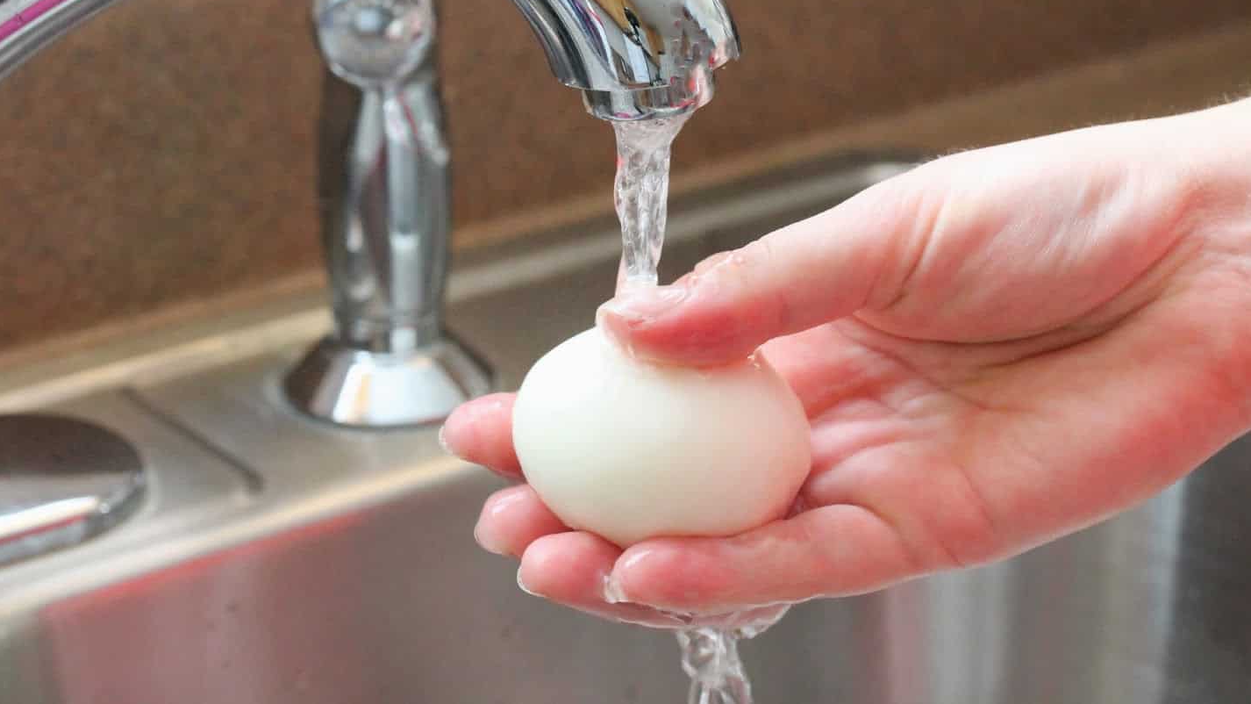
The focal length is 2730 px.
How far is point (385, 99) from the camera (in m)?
0.62
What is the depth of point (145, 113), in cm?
66.2
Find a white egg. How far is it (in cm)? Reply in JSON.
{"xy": [660, 441], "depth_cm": 49.9}
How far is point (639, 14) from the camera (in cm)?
44.6
